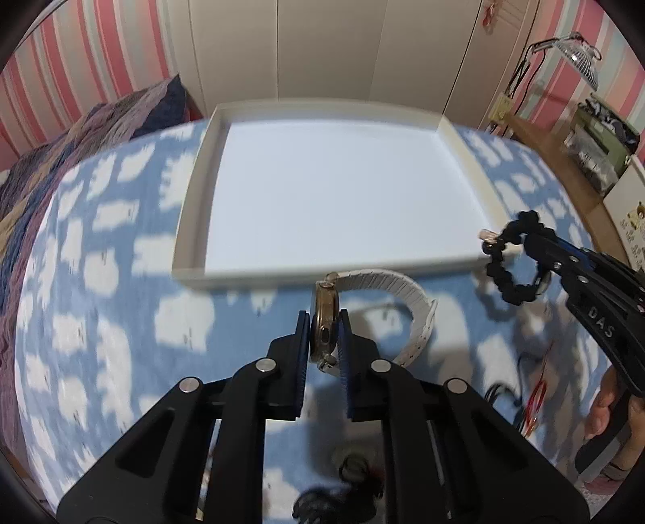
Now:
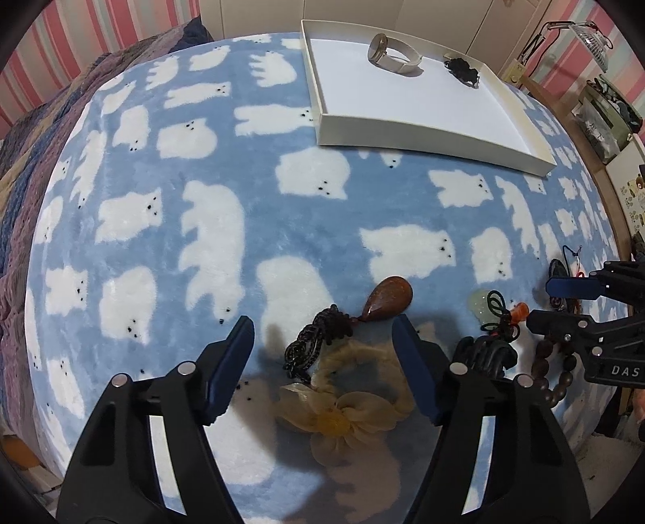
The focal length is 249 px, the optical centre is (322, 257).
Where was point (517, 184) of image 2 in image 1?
[456, 292]
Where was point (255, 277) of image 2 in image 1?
[138, 407]
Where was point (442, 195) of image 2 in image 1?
hidden
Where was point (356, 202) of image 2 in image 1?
[215, 355]
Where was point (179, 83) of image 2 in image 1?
[107, 197]
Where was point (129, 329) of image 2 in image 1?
[75, 417]
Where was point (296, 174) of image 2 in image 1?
[169, 321]
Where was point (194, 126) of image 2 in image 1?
[106, 259]
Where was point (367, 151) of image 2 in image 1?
[236, 295]
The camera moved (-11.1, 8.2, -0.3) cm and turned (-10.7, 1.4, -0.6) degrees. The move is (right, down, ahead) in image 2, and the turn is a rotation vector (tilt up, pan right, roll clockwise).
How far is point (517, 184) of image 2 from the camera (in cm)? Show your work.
Match in image 1: (456, 292)
Lens distortion: too large to triangulate
Estimated depth ≈ 21.8 cm
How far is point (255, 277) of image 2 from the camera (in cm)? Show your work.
Match in image 1: (138, 407)
Lens distortion: too large to triangulate
Estimated depth ≈ 15.1 cm
